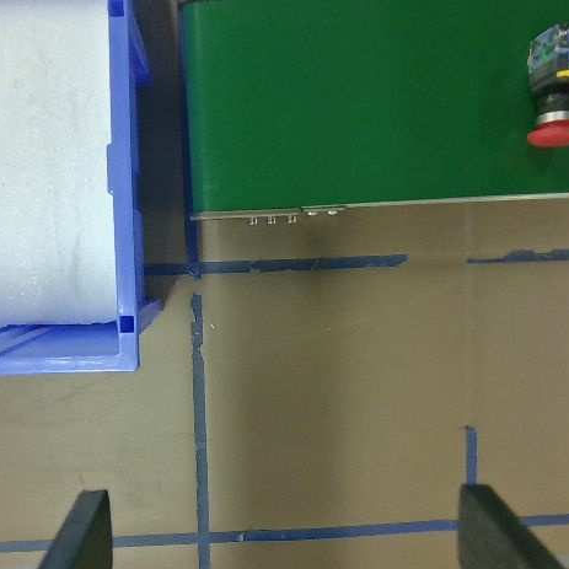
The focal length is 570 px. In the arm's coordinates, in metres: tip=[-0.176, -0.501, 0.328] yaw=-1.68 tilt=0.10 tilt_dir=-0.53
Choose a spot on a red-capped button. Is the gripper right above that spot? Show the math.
Red-capped button: pixel (558, 134)
Where the gripper would land: (237, 356)
Gap right in the picture ≈ 0.224 m
Gap up in the picture ≈ 0.161 m
Picture right, in the arm's axes = (cos(yaw), sin(yaw)) = (cos(-1.68), sin(-1.68)) = (-0.109, -0.994)
Picture up, in the arm's axes = (-sin(yaw), cos(yaw)) = (0.994, -0.109)
Move = gap right × picture right + gap up × picture up = 0.224 × (-0.109, -0.994) + 0.161 × (0.994, -0.109) = (0.136, -0.240) m
Target = tip + move = (-0.176, -0.501) + (0.136, -0.240) = (-0.040, -0.741) m
Length of the move = √(0.136² + (-0.240)²) = 0.276 m
Lined up (within 0.02 m)? 0.276 ≥ 0.02, so no
